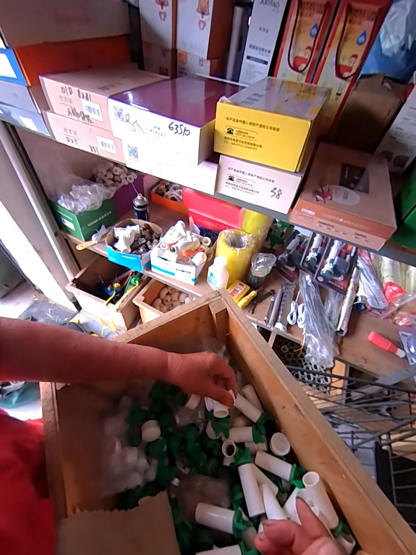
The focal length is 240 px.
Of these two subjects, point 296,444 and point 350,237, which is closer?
point 296,444

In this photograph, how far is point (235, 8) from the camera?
0.650 meters

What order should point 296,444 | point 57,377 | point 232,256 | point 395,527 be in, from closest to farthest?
point 395,527, point 57,377, point 296,444, point 232,256

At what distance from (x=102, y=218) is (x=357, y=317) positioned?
1.154m

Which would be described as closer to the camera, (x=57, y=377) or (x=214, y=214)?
(x=57, y=377)

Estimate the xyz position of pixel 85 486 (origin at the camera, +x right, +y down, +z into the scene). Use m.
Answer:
(-0.158, 0.269, 0.310)

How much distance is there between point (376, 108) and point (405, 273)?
0.711m

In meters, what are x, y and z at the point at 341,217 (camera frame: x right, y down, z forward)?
(0.256, -0.115, 0.461)

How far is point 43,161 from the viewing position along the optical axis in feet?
2.987

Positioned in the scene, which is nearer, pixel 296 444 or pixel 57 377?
pixel 57 377

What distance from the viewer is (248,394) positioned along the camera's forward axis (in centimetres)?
45.4

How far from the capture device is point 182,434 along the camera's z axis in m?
0.418

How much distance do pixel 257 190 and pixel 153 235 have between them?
635mm

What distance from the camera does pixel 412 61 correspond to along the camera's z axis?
137.7cm

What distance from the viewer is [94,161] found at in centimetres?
107.4

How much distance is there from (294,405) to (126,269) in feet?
4.152

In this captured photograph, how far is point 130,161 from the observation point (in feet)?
1.929

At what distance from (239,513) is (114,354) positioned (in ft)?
0.889

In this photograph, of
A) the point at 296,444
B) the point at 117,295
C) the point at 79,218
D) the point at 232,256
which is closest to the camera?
the point at 296,444

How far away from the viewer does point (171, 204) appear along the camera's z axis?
4.109ft

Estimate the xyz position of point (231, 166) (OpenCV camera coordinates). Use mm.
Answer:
(49, -230, 497)

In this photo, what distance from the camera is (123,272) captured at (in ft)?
4.595

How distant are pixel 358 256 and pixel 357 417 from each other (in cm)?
68.3
